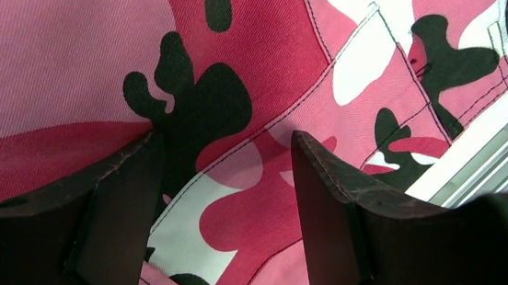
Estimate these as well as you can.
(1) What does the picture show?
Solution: Two black gripper fingers are over a pink, red, white and black camouflage-patterned fabric with stitched seams.
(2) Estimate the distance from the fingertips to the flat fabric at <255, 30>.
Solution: 46mm.
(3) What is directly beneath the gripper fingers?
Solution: A patterned piece of cloth
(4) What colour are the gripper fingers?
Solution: The gripper fingers are black.
